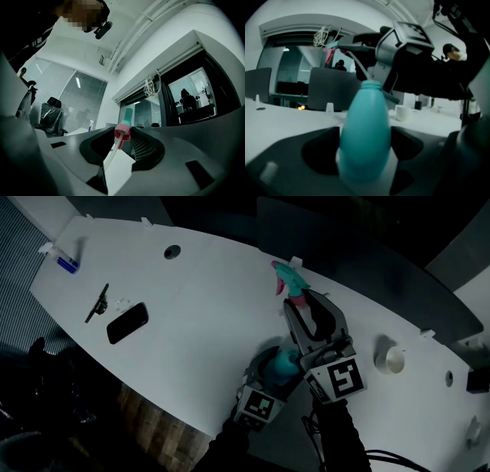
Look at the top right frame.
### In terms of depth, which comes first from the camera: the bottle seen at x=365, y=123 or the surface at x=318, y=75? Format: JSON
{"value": "bottle seen at x=365, y=123"}

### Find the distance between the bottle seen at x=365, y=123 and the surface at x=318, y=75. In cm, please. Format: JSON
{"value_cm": 37.4}

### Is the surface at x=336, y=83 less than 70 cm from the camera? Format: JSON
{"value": true}

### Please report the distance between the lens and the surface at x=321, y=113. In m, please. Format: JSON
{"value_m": 0.276}

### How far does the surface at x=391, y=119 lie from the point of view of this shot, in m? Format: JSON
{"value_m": 0.331}

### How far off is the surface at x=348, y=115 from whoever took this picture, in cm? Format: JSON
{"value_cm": 6.6}

